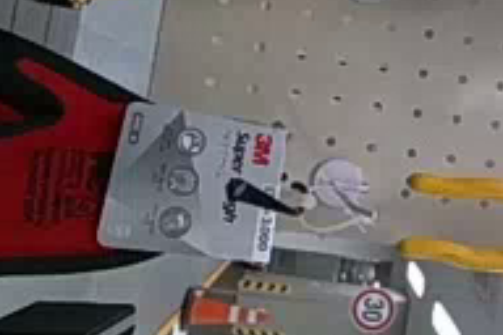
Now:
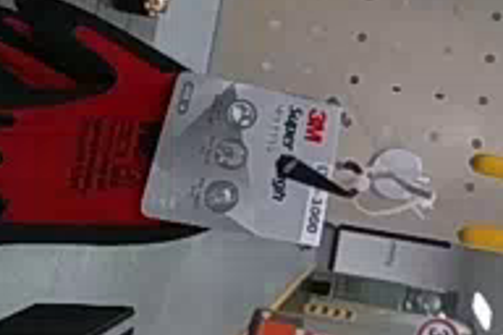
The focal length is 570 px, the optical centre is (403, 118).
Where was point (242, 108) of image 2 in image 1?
[191, 136]
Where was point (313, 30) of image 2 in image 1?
[254, 47]
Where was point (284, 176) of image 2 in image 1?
[234, 199]
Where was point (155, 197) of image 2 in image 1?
[111, 227]
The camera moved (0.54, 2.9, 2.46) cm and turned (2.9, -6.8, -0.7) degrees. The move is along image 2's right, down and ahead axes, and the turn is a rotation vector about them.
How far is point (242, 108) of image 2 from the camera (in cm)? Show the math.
Same point in image 1: (191, 136)
Lens distortion: small
Without the rotation = (191, 136) rotated by (-2.9, 6.8, 0.7) degrees = (264, 162)
Parallax in y = 162 - 108 = 54 px
Pixels from centre = 162 - 118 = 44 px
Depth = (focal length * move down - pixels from centre * move ahead) / parallax = (570 * 2.9 - 44 * 2.46) / 54 = (1653 - 108.24) / 54 = 1544.76 / 54 = 28.6 cm
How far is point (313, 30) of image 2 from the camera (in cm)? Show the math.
Same point in image 1: (254, 47)
Lens distortion: small
Without the rotation = (254, 47) rotated by (-2.9, 6.8, 0.7) degrees = (326, 76)
Parallax in y = 76 - 30 = 46 px
Pixels from centre = 76 - 118 = -42 px
Depth = (focal length * move down - pixels from centre * move ahead) / parallax = (570 * 2.9 - (-42) * 2.46) / 46 = (1653 - (-103.32)) / 46 = 1756.32 / 46 = 38.2 cm
